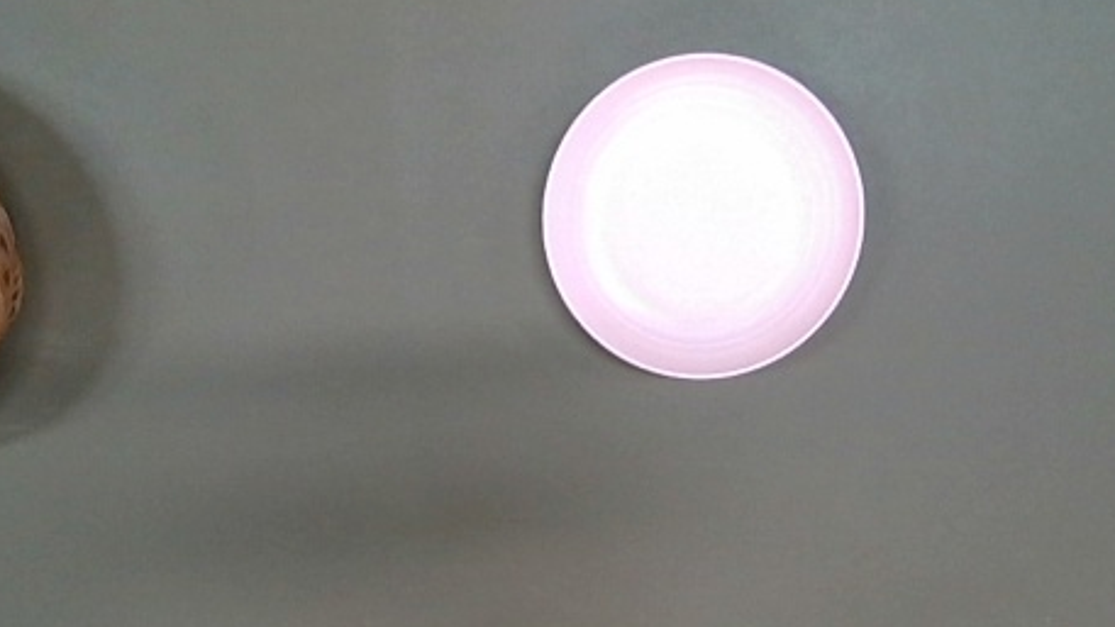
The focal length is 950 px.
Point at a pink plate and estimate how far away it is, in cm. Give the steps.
Position in the image: (706, 201)
Opposite edges: (703, 54), (703, 376)
Span in the image = 376 - 54 = 322 px
Real span ≈ 19.7 cm
Distance = focal length * real span / span in the image = 950 * 19.7 / 322 = 58.1 cm
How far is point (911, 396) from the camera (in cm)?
62.6
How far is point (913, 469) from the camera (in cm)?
63.7
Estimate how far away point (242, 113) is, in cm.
59.5
